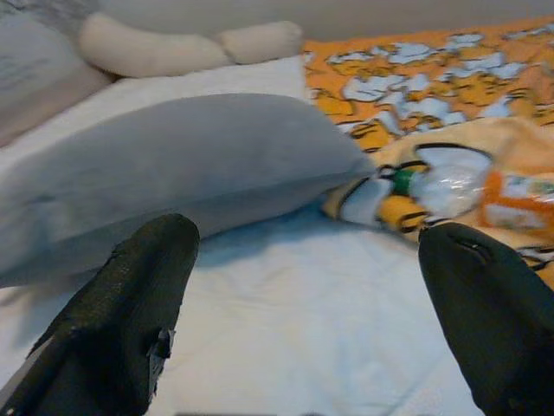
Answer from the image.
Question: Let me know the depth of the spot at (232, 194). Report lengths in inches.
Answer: about 14.4 inches

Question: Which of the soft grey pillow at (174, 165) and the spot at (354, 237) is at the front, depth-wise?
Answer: the soft grey pillow at (174, 165)

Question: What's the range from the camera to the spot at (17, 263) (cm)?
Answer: about 31.9 centimeters

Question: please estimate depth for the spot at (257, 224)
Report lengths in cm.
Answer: about 45.7 centimeters

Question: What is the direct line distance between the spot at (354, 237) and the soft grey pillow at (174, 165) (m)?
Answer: about 0.215 meters

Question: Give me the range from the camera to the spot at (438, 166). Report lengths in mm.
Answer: about 403 millimeters

